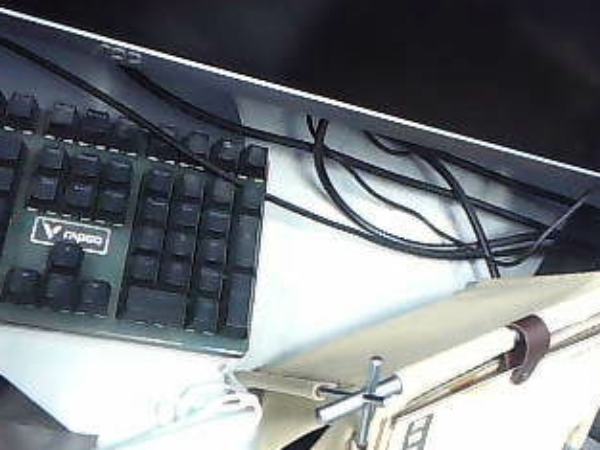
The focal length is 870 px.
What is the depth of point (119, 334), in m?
0.497
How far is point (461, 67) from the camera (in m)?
0.452
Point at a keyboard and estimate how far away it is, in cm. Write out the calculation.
Position in the image: (56, 215)
Edges: (24, 324), (68, 104)
Size in the image = sqrt((68 - 24)^2 + (324 - 104)^2) = 224 px
Real size ≈ 13.6 cm
Distance from the camera = focal length * real size / size in the image = 870 * 13.6 / 224 = 52.8 cm
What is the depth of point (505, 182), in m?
0.673
